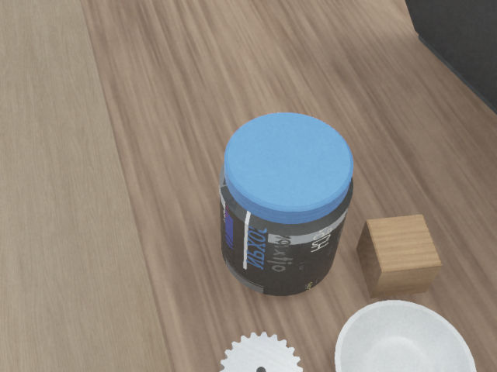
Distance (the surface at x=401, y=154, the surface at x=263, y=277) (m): 0.163
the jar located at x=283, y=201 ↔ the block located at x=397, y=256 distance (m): 0.093
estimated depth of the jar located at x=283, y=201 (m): 0.283
